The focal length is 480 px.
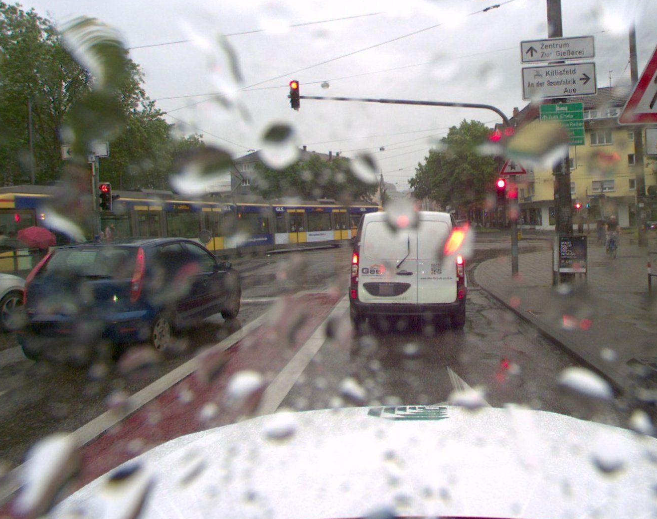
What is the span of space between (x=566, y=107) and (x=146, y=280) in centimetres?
961

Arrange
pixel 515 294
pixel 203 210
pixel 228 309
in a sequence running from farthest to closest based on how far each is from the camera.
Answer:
pixel 203 210, pixel 515 294, pixel 228 309

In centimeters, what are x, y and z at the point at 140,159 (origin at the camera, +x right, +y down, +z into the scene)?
(-1679, -915, 4686)

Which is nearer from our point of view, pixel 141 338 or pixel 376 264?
pixel 141 338

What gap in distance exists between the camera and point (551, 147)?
35.3 ft

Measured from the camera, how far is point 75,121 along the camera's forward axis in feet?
159

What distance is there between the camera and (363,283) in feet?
23.0

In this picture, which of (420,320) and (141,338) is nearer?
(141,338)

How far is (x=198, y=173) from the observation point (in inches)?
3133

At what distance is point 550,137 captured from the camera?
1050 cm

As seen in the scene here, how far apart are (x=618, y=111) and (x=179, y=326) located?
535cm

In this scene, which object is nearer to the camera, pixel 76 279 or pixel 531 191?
pixel 76 279

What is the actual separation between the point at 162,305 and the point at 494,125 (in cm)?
883

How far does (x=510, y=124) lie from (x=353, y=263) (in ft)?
21.8

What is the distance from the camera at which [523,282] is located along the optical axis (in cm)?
1216

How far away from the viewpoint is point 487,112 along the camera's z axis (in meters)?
11.3

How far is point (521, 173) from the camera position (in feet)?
45.6

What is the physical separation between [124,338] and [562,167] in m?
9.66

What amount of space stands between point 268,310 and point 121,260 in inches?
136

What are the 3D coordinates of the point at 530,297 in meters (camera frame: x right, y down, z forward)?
(4.11, 0.78, 9.37)

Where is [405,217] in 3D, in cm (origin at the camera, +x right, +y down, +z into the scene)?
(123, -65, 742)

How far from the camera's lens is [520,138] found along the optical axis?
1107 centimetres

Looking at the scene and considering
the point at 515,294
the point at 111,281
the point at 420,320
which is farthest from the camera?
the point at 515,294
